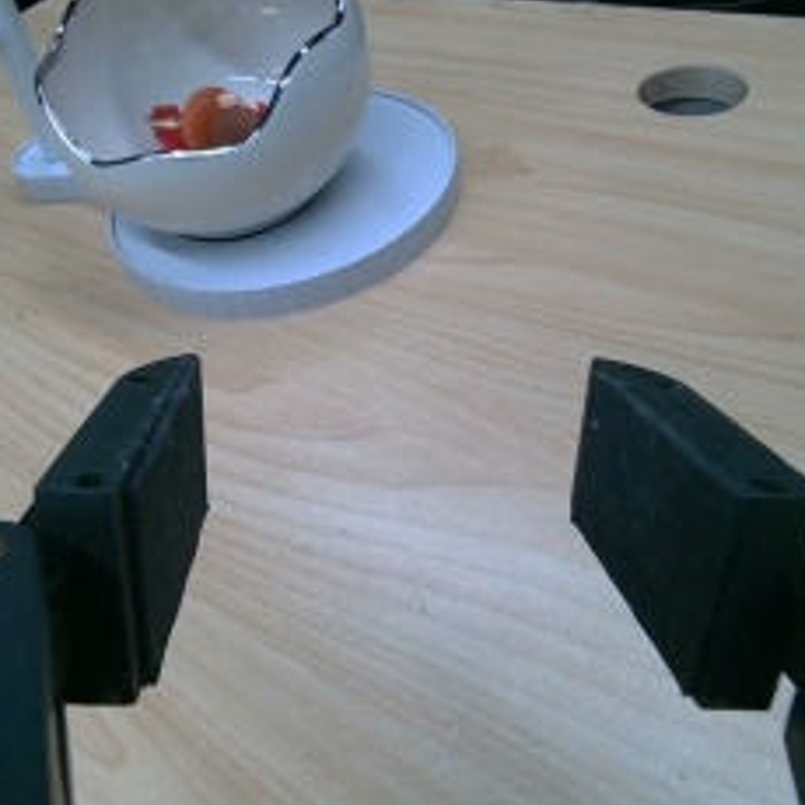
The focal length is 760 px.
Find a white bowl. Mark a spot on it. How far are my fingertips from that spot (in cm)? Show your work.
Where the fingertips would meet: at (391, 432), depth ≈ 11.2 cm
White bowl: at (169, 29), depth ≈ 35.4 cm
Ahead = object depth - fingertip depth = 35.4 - 11.2 = 24.2 cm
Right of the fingertips ≈ -8.4 cm
Down from the fingertips ≈ -17.4 cm
Total distance = √(ahead² + right² + down²) = √(24.2² + (-8.4)² + (-17.4)²) = 31.0 cm
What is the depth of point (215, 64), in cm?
36.6
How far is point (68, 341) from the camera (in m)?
0.330
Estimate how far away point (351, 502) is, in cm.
24.7
